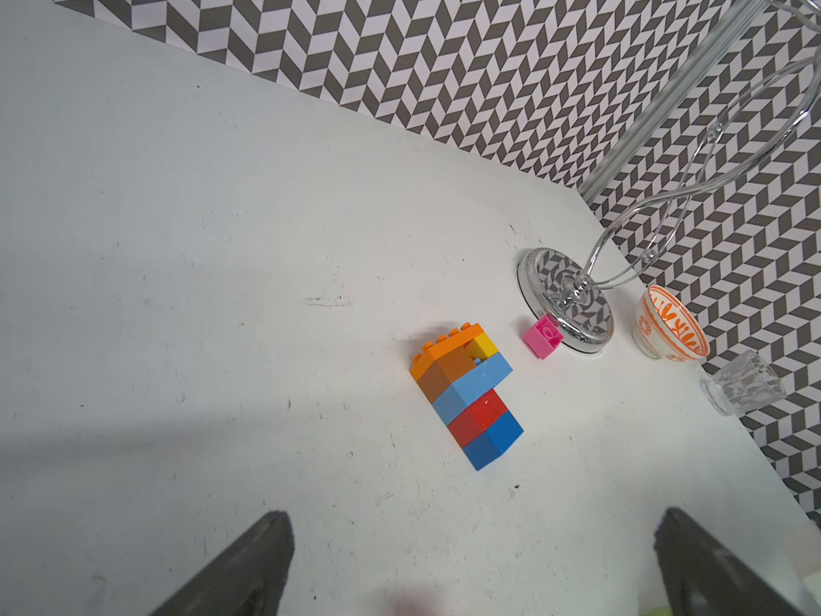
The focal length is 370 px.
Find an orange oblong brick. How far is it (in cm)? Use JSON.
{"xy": [431, 350], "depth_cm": 27.7}
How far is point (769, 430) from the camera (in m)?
0.649
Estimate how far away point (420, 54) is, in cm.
47.8
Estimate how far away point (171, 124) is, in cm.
30.3
